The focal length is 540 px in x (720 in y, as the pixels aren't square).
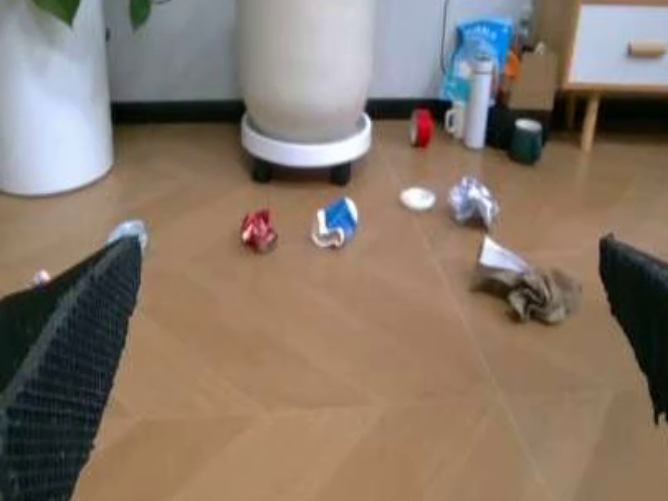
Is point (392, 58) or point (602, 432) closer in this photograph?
point (602, 432)

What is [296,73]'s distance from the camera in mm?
1388

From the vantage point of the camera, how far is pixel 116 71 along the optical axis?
72.46 inches

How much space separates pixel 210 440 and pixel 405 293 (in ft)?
1.655

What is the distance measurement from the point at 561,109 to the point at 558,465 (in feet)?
4.964

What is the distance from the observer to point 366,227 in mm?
1372

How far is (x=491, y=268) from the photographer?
1.152 meters

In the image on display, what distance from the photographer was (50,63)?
131.7cm

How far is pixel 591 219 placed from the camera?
1.463 m

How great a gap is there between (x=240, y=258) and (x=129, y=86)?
3.078ft

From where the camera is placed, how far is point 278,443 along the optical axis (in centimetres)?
81.5

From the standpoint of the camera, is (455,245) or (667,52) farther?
(667,52)

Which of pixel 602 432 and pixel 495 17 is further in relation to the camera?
pixel 495 17

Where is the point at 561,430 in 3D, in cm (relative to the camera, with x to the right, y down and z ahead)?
(36.5, 21.8, 87.0)

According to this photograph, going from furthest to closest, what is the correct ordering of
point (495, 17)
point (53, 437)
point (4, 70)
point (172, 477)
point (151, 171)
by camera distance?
point (495, 17)
point (151, 171)
point (4, 70)
point (172, 477)
point (53, 437)

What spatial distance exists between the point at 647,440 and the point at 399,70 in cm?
136.8

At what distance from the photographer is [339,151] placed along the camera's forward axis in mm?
1495

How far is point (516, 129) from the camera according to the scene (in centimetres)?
172.9

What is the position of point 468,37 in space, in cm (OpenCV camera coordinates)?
(47.4, -57.0, 189.4)

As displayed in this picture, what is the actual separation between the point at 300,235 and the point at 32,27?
771 millimetres

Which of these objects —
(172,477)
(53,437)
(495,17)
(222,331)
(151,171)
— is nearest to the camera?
(53,437)

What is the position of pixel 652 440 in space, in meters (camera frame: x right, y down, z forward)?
(0.506, 0.227, 0.861)

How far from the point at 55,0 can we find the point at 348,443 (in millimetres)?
1019
